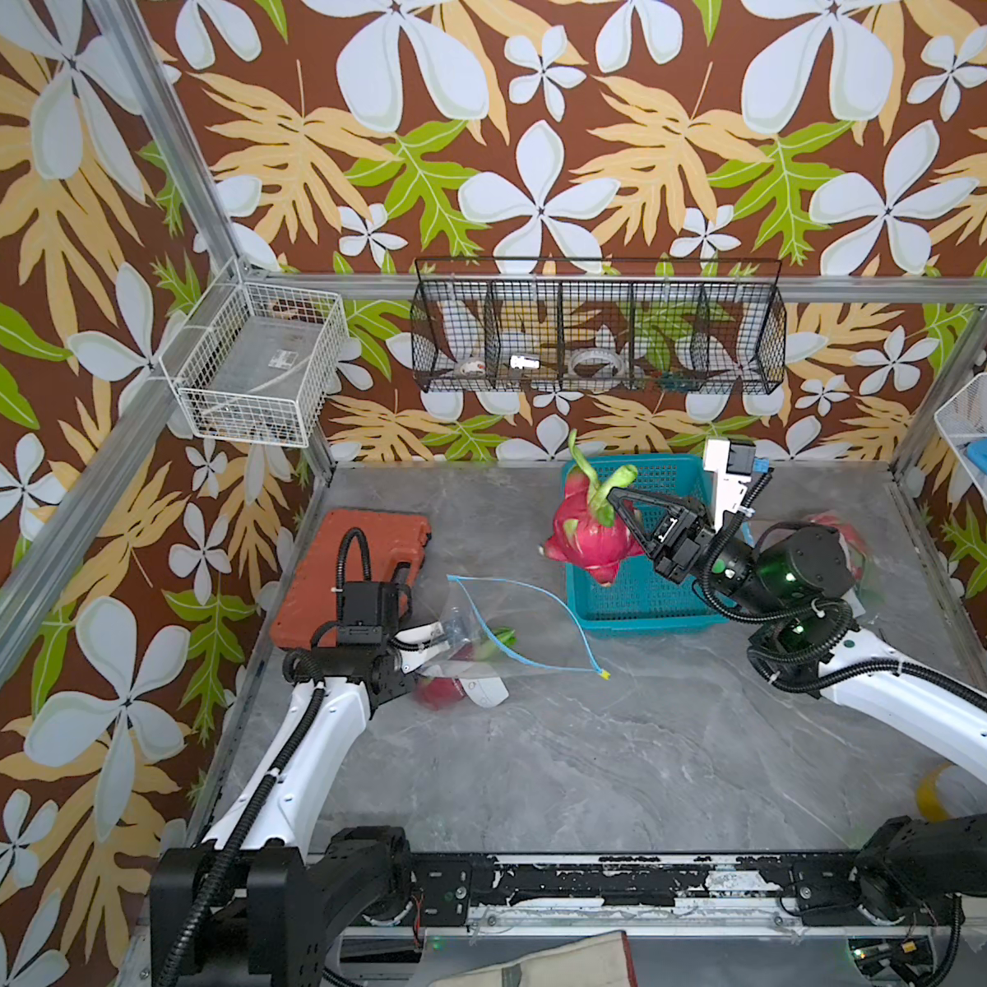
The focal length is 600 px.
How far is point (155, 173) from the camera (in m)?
0.779
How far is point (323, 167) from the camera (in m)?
0.822
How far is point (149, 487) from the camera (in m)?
0.762
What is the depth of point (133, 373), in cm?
73.2
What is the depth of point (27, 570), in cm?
57.4
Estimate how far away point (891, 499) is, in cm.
119.6
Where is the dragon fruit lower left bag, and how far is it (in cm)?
(442, 692), 82.5 cm
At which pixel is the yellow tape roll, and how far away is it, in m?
(933, 804), 0.785 m
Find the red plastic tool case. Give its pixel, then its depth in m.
(391, 542), 1.035 m
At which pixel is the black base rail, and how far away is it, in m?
(456, 887), 0.756 m
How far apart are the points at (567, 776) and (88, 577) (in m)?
0.632
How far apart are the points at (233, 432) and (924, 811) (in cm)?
106.1
